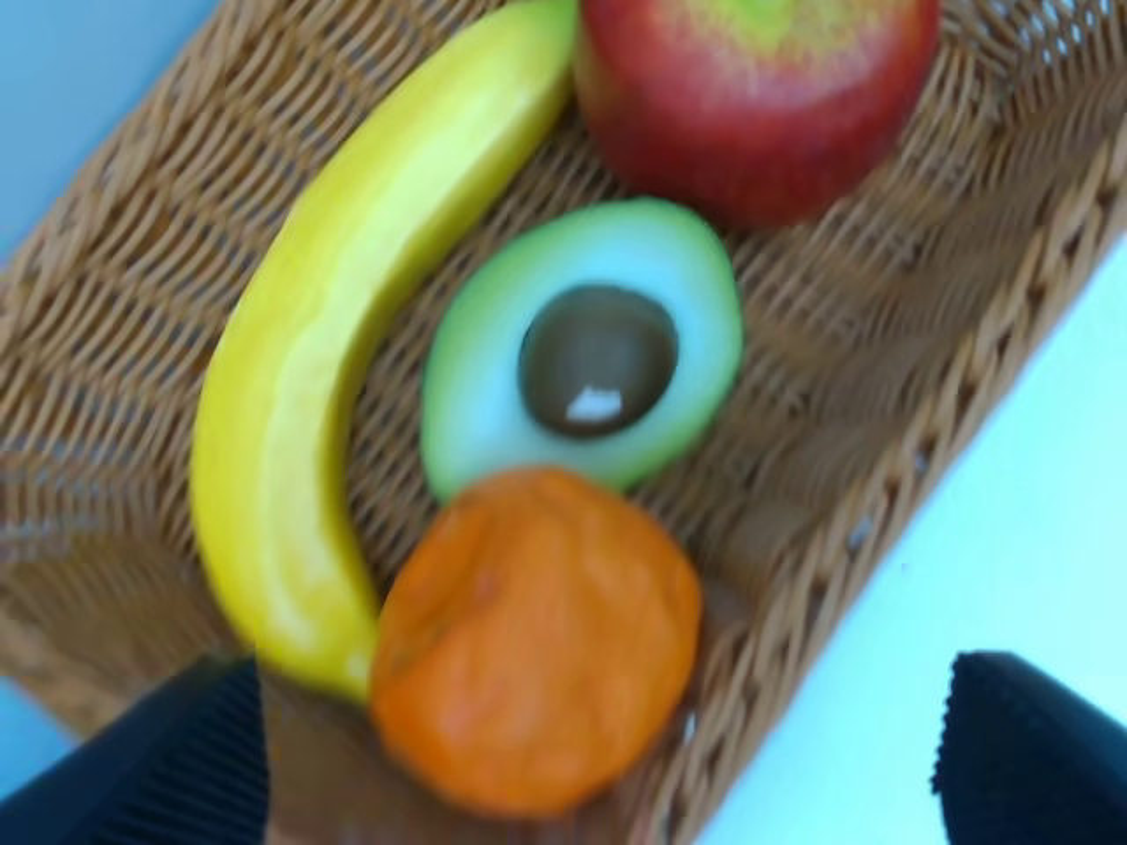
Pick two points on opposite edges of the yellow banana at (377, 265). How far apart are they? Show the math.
True size ≈ 14.1 cm
Opposite edges: (250, 642), (454, 38)
Size in pixels = √((454 − 250)² + (642 − 38)²) = 638 px
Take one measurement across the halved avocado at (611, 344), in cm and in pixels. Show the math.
True size ≈ 6.8 cm
Opposite edges: (431, 357), (742, 336)
Size in pixels = √((742 − 431)² + (357 − 336)²) = 312 px
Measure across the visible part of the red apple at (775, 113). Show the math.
True size ≈ 6.8 cm
Opposite edges: (583, 113), (911, 113)
Size in pixels = 911 − 583 = 328 px
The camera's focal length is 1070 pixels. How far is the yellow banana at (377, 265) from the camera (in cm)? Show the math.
Depth = focal length × true size / size in pixels = 1070 × 14.1 / 638 = 23.6 cm
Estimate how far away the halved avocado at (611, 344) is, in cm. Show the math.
Depth = focal length × true size / size in pixels = 1070 × 6.8 / 312 = 23.3 cm
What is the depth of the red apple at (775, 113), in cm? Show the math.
Depth = focal length × true size / size in pixels = 1070 × 6.8 / 328 = 22.2 cm
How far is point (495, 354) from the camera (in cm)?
22.5
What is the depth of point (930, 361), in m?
0.215
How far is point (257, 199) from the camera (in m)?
0.257
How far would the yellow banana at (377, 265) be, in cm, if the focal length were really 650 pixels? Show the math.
Depth = focal length × true size / size in pixels = 650 × 14.1 / 638 = 14.4 cm
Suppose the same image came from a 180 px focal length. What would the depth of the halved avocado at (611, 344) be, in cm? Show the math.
Depth = focal length × true size / size in pixels = 180 × 6.8 / 312 = 3.9 cm
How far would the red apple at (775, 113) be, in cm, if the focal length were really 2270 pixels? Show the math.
Depth = focal length × true size / size in pixels = 2270 × 6.8 / 328 = 47.1 cm
